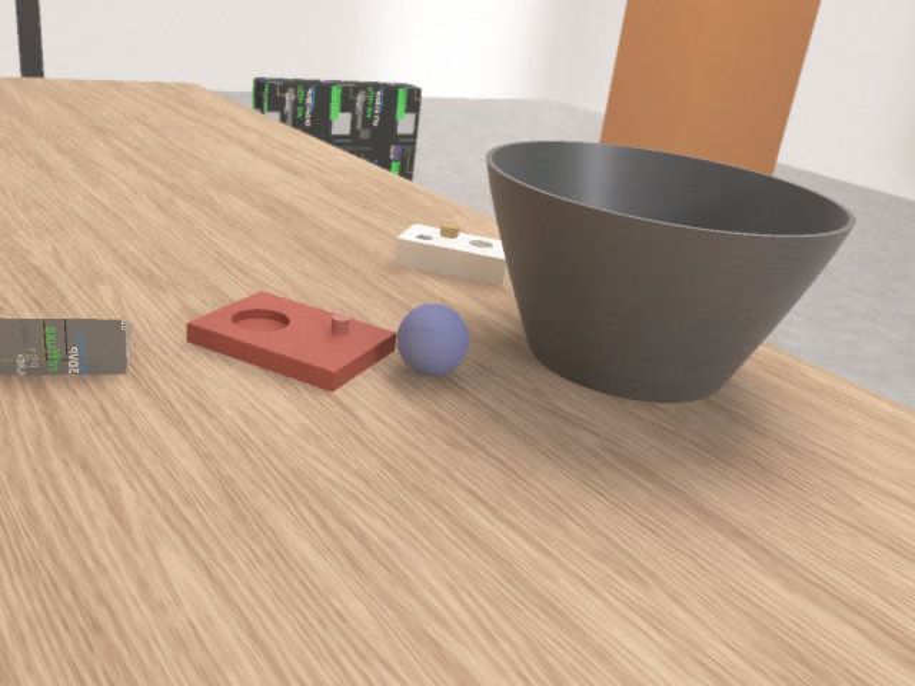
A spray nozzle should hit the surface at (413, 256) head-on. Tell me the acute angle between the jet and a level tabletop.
0°

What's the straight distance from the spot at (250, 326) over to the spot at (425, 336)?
4.3 inches

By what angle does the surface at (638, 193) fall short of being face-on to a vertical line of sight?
71°

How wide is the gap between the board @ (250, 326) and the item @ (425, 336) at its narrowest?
0.4 inches

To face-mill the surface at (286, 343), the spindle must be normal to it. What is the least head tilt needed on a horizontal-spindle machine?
90°

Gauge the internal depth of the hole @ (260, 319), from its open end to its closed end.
0.2 inches

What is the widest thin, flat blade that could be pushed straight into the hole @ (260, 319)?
1.3 inches

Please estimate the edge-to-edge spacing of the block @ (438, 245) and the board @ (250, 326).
5.3 inches

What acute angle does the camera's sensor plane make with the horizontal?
67°

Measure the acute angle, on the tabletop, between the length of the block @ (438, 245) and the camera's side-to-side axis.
14°

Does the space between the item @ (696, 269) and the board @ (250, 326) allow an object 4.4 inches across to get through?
no

